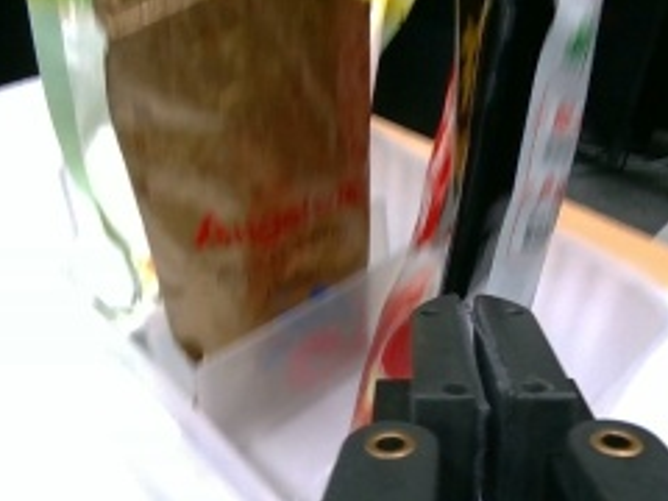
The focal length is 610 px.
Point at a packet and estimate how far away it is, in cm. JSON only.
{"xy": [237, 43], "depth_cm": 17.5}
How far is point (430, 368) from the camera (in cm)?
8.5
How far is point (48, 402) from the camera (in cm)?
27.1
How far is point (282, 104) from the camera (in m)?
0.192
